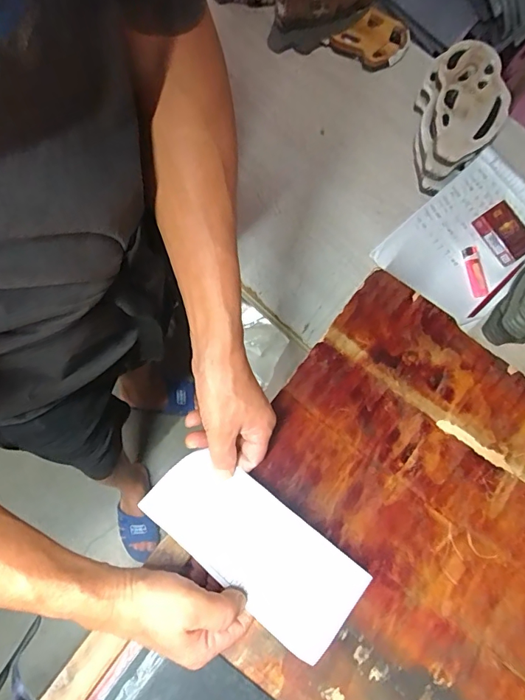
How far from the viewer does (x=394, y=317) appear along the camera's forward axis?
0.552m

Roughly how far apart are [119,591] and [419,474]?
332mm

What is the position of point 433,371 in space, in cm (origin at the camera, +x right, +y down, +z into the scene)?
(19.5, 2.7, 53.0)

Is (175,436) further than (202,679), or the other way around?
(175,436)

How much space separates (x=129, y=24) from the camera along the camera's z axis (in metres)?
0.280

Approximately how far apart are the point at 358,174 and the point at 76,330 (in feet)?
1.856

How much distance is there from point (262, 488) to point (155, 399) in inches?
35.84

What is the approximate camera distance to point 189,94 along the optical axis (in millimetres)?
344

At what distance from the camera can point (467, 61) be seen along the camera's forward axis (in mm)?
796

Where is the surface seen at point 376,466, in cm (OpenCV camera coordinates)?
(12.3, 12.9, 49.1)

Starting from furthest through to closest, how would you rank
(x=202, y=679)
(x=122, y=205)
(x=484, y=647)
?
(x=484, y=647) → (x=202, y=679) → (x=122, y=205)

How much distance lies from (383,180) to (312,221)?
15.5 centimetres

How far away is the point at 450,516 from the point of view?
480mm

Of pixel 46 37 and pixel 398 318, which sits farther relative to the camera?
pixel 398 318

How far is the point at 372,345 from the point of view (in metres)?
0.537

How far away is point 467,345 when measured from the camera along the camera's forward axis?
549 mm

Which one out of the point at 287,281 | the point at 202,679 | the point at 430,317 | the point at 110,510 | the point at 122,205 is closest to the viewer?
the point at 122,205

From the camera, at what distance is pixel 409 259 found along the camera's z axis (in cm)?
73.8

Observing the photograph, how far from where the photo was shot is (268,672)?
41.4cm

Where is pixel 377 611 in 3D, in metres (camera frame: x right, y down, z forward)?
(0.116, 0.267, 0.445)

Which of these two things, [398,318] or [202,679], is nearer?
[202,679]

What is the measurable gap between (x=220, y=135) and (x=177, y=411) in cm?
103.3

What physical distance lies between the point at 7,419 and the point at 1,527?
8.01 inches
